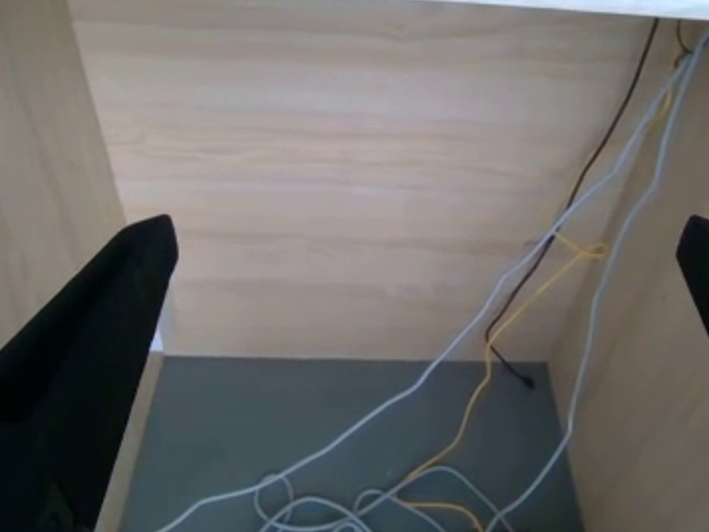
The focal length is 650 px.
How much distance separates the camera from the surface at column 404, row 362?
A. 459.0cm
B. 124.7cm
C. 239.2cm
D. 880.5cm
B
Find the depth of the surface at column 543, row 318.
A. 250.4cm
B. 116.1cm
B
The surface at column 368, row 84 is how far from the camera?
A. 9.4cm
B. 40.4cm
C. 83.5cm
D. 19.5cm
C
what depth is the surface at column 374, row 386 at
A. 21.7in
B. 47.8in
B
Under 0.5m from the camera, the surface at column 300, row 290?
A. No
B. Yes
A
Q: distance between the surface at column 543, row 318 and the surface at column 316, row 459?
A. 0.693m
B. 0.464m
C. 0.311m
B
